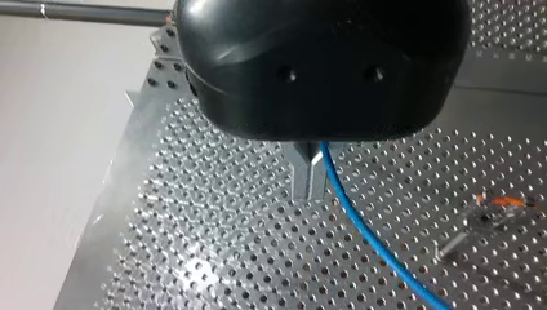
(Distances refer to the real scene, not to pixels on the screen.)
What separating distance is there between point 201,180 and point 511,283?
0.357m

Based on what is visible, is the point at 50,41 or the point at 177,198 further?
the point at 50,41

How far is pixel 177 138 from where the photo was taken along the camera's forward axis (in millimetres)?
517

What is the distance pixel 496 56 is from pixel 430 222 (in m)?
0.252

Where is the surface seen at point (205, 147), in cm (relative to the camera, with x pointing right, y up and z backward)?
(-9.2, 2.1, -50.7)

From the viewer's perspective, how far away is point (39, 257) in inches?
18.83

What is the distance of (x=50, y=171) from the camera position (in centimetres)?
53.2

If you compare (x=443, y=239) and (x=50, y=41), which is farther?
(x=50, y=41)

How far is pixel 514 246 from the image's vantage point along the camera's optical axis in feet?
1.359

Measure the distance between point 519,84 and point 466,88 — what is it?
0.064 m

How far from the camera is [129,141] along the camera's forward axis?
523mm

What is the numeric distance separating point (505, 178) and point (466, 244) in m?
0.093

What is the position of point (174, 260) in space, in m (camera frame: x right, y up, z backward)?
(-0.116, -0.110, -0.447)

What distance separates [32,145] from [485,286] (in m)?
0.598

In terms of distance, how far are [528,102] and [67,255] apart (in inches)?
23.28

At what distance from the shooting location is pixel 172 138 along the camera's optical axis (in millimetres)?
518

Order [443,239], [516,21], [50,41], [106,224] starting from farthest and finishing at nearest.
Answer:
[50,41] → [516,21] → [106,224] → [443,239]

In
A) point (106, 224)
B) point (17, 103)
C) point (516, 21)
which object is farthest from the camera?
point (17, 103)

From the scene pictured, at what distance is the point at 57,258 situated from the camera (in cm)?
47.5

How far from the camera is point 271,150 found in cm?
49.5

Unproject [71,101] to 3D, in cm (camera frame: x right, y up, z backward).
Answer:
(-30.6, 9.3, -58.8)

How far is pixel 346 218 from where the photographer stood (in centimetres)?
44.6

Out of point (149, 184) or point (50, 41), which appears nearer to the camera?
point (149, 184)
